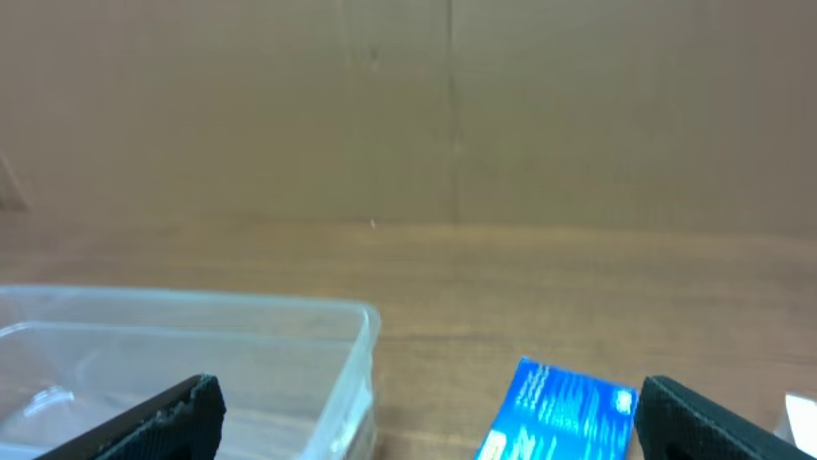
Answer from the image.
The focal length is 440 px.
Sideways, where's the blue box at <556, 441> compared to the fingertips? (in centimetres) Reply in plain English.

The sideways correction needed to align the end effector with the blue box at <556, 441> is 8.0 cm right.

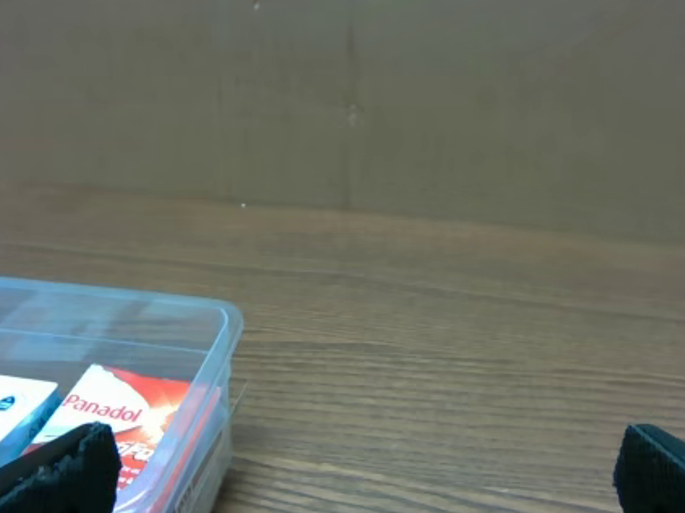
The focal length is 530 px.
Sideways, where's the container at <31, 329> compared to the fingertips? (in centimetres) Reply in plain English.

The sideways correction needed to align the end effector with the container at <31, 329> is 19.0 cm left.

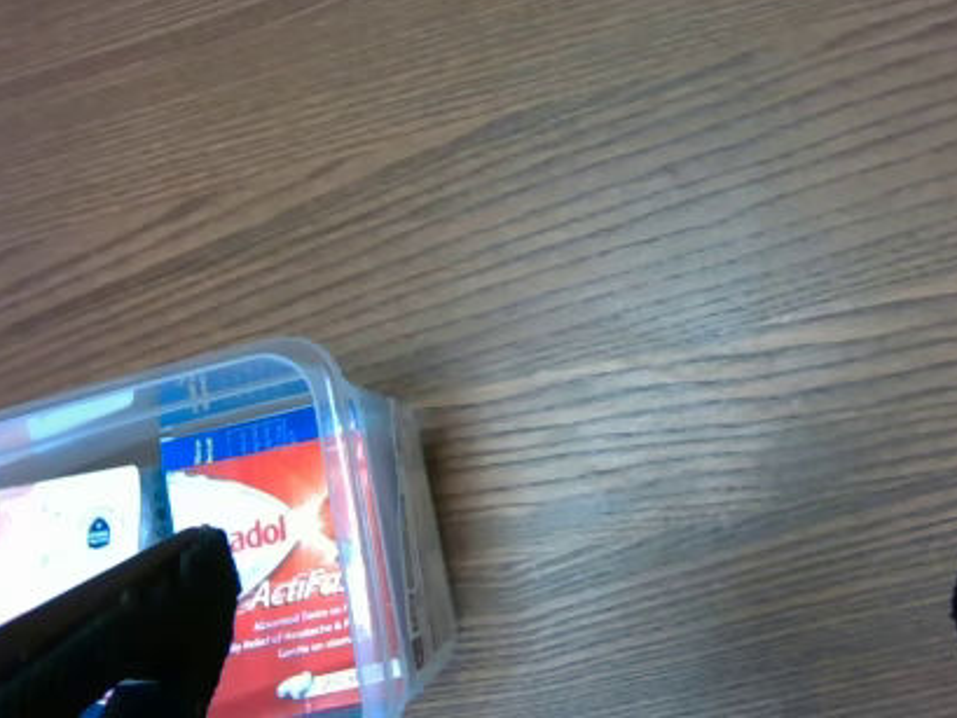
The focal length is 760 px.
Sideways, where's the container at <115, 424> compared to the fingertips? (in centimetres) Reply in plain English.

The sideways correction needed to align the end effector with the container at <115, 424> is 17.2 cm left.

